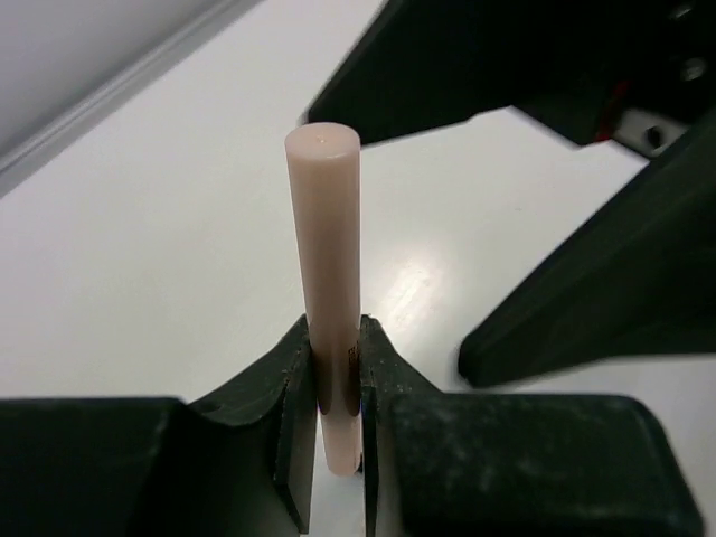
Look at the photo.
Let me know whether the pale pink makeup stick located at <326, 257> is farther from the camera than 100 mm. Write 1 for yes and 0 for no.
0
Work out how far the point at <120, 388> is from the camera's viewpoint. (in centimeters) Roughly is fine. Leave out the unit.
36
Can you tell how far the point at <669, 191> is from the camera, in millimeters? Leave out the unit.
62
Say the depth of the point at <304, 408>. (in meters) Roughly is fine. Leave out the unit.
0.10
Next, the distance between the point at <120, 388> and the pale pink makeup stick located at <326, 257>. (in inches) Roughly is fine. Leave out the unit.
14
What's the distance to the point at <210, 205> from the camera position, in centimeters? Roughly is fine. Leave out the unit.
43
